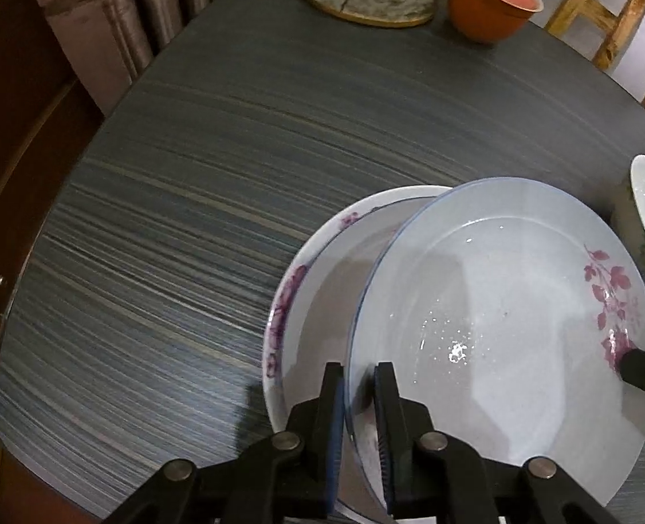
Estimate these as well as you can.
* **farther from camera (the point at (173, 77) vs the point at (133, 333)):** the point at (173, 77)
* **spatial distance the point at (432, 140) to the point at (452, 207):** 11.4 cm
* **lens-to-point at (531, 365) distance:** 14.2 cm
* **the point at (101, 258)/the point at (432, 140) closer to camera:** the point at (101, 258)
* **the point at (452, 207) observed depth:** 14.0 cm
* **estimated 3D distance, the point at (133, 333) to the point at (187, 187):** 9.2 cm
